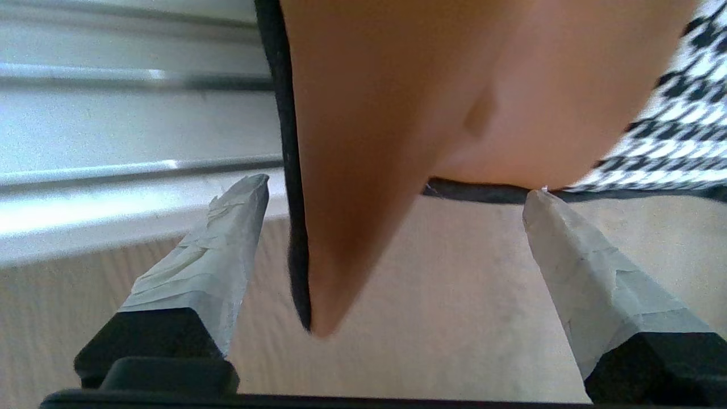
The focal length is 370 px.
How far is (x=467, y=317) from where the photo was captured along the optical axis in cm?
41.0

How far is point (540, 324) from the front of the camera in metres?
0.481

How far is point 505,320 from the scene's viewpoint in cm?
44.5

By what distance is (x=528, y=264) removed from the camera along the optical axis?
17.65 inches

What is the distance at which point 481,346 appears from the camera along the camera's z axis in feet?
1.410

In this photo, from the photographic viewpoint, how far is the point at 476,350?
426 millimetres

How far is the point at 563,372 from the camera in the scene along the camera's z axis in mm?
522
